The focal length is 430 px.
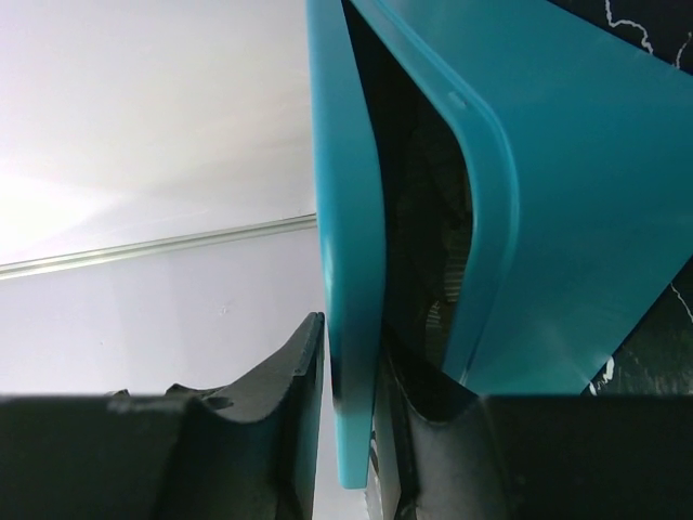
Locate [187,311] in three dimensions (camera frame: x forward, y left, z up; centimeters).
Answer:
(108.3, 41.7, -12.0)

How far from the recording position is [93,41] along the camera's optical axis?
33.9 centimetres

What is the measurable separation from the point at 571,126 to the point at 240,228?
106.0cm

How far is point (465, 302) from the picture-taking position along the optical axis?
0.12 meters

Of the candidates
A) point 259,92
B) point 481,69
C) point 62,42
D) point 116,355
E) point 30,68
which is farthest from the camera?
point 116,355

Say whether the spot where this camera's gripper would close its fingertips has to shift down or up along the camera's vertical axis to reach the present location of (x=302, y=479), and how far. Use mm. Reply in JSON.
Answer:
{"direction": "down", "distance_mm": 16}

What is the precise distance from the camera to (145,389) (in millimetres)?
1053

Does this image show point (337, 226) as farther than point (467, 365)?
No

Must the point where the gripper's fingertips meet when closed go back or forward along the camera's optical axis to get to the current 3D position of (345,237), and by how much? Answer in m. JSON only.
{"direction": "back", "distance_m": 0.056}

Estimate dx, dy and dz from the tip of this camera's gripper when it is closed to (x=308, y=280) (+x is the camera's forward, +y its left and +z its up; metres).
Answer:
(0.983, 0.112, -0.022)

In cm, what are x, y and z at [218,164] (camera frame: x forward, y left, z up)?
(64.6, 20.2, 15.3)

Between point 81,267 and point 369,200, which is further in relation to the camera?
point 81,267

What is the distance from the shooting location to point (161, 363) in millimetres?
1063

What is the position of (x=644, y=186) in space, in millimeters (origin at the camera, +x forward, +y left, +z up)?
(105, -74, 20)

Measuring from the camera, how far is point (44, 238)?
33.53 inches

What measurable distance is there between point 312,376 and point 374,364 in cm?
1.4

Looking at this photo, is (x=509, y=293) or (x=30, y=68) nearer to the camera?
(x=509, y=293)

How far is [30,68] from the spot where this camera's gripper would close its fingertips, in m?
0.39

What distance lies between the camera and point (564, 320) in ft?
0.45

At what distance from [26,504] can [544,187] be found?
0.11 metres

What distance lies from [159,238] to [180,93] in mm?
693

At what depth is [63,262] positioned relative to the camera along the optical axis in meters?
1.05

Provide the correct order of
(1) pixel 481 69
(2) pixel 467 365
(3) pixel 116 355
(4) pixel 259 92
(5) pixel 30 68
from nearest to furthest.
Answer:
(1) pixel 481 69 → (2) pixel 467 365 → (5) pixel 30 68 → (4) pixel 259 92 → (3) pixel 116 355

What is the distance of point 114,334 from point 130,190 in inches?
20.91

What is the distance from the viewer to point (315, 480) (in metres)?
0.09

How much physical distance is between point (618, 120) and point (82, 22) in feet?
1.23

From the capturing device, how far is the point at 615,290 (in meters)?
0.13
